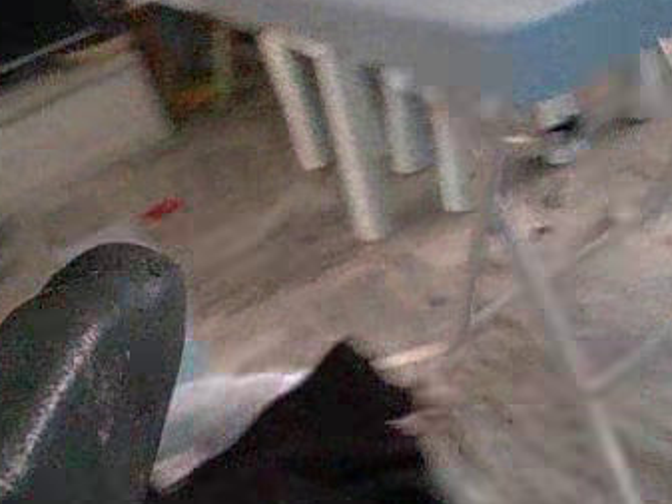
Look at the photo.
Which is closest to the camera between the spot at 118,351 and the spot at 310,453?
spot at 118,351
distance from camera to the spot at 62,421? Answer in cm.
6.9
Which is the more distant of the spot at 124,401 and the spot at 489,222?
spot at 489,222
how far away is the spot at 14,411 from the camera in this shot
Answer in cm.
6.7
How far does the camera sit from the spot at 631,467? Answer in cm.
104.9
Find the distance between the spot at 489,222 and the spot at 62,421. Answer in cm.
88.5
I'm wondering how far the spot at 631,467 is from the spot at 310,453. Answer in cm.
82.3
